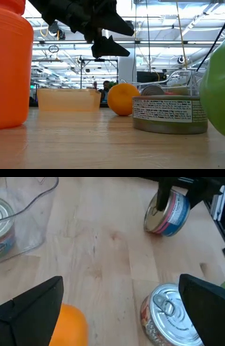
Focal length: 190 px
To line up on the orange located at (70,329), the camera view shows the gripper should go down.
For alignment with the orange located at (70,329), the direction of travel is left.
